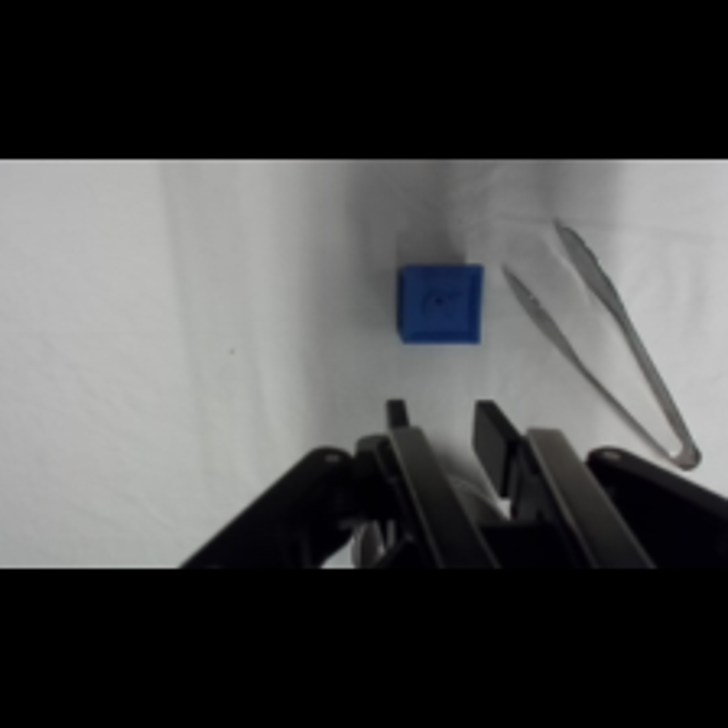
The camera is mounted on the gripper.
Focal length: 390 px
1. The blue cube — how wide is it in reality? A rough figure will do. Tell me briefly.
58 millimetres wide.
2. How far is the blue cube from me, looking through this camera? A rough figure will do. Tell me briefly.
Approximately 282 millimetres.
